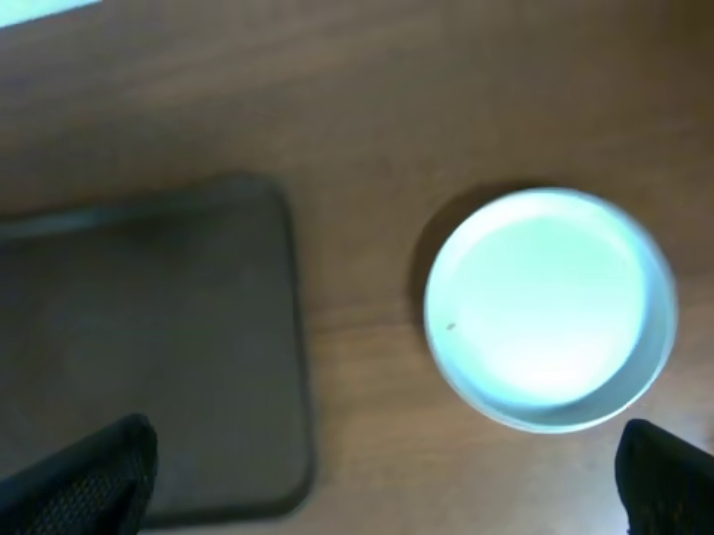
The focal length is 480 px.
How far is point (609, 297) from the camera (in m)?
0.390
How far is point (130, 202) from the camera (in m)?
0.475
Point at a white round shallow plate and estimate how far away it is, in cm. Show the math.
Pixel: (552, 303)
Edge pixels: (462, 223), (637, 397)
Size in the image = sqrt((637 - 462)^2 + (397 - 223)^2) = 247 px
Real size ≈ 18.8 cm
Depth = focal length * real size / size in the image = 480 * 18.8 / 247 = 36.5 cm
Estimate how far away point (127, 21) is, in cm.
52.2
